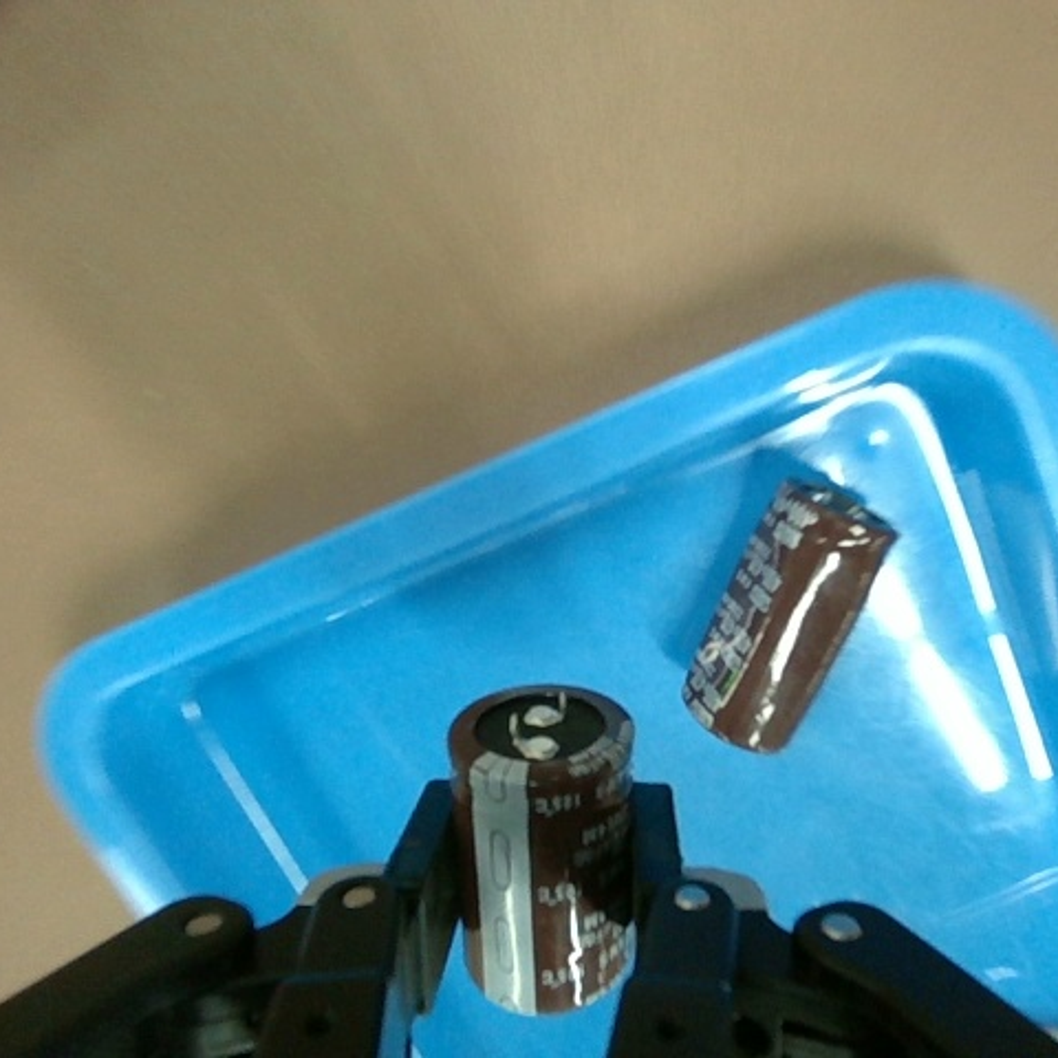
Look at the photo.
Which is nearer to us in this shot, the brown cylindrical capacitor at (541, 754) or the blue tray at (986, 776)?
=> The brown cylindrical capacitor is in front.
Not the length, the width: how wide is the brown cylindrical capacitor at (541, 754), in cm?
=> My estimate is 2.6 cm.
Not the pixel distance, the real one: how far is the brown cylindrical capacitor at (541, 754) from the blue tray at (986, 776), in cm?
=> My estimate is 15.9 cm.
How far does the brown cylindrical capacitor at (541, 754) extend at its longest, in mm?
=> Estimated 51 mm.
